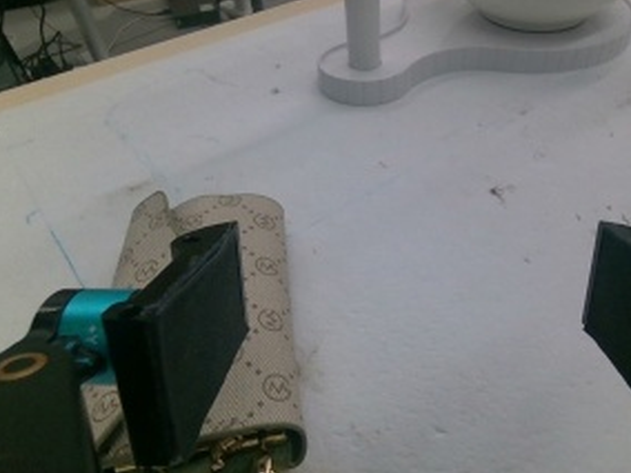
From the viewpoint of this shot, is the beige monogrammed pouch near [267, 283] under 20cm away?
yes

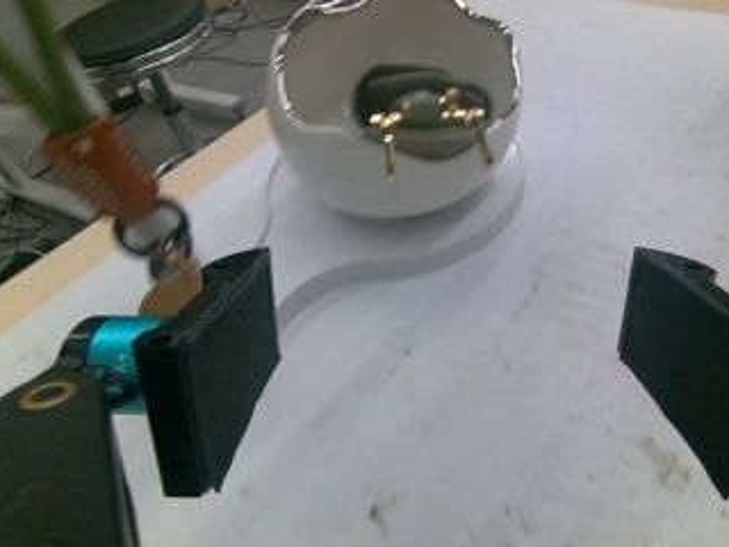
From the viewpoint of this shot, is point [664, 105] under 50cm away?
yes

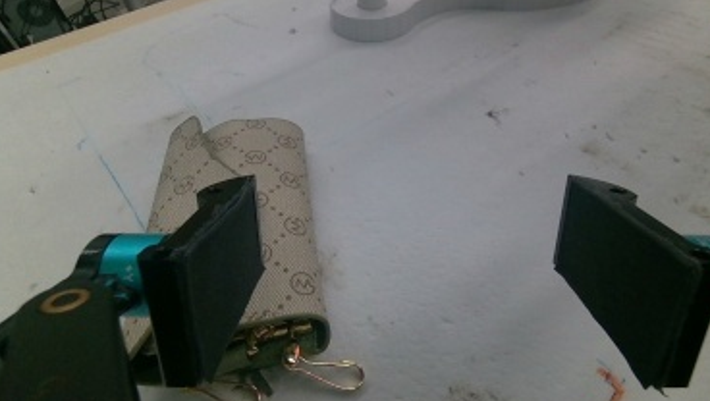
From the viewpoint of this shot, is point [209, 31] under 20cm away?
no

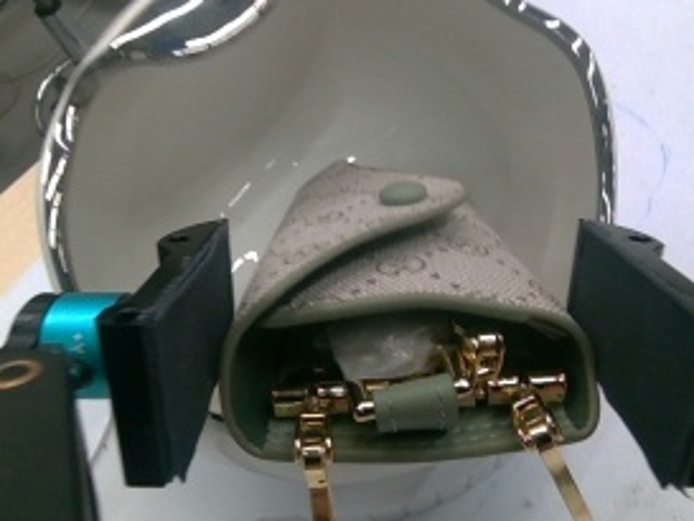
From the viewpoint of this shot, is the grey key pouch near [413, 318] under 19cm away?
yes

